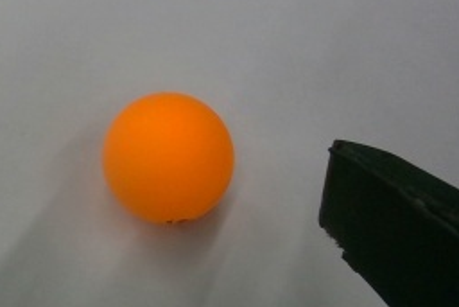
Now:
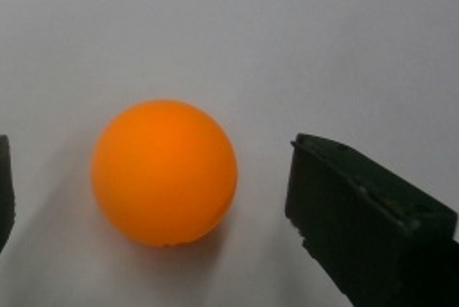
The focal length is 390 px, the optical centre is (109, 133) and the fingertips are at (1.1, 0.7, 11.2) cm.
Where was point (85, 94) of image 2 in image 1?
[92, 92]
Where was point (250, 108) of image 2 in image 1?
[248, 106]
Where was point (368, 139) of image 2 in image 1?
[361, 138]
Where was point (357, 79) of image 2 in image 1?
[349, 82]
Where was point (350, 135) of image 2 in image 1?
[344, 133]
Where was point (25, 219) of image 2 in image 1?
[39, 206]
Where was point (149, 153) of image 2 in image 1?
[156, 140]
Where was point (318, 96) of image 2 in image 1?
[312, 95]
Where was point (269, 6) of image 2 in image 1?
[268, 13]
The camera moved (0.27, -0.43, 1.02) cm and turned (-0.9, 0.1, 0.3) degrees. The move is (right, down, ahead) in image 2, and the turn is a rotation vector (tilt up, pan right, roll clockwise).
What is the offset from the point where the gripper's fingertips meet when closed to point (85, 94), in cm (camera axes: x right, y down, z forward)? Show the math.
Match in image 1: (92, 92)
Lens distortion: small
With the camera's turn undone = (92, 92) rotated by (0.9, -0.1, -0.3) degrees = (91, 86)
Parallax in y = 86 - 94 = -8 px, too small to triangulate
Depth by eye ≈ 14.8 cm
Right of the camera = (x - centre x) · depth / focal length = (85 - 109) · 14.8 / 390 = -0.9 cm
Down from the camera = (y - centre y) · depth / focal length = (94 - 133) · 14.8 / 390 = -1.5 cm
Offset = (right, down, depth) - fingertips = (-0.9, -1.5, 14.8) - (1.1, 0.7, 11.2) = (-2.0, -2.2, 3.6) cm
If I closed now, would that point be between the fingertips? no
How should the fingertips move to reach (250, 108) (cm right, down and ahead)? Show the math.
Match in image 1: (248, 106)
Lens distortion: small
With the camera's turn undone = (248, 106) rotated by (0.9, -0.1, -0.3) degrees = (247, 99)
Parallax in y = 99 - 108 = -9 px, too small to triangulate
Depth by eye ≈ 15.0 cm
Right of the camera = (x - centre x) · depth / focal length = (250 - 109) · 15.0 / 390 = 5.4 cm
Down from the camera = (y - centre y) · depth / focal length = (108 - 133) · 15.0 / 390 = -1.0 cm
Offset = (right, down, depth) - fingertips = (5.4, -1.0, 15.0) - (1.1, 0.7, 11.2) = (4.3, -1.7, 3.8) cm
If I closed now, would that point be between the fingertips? no
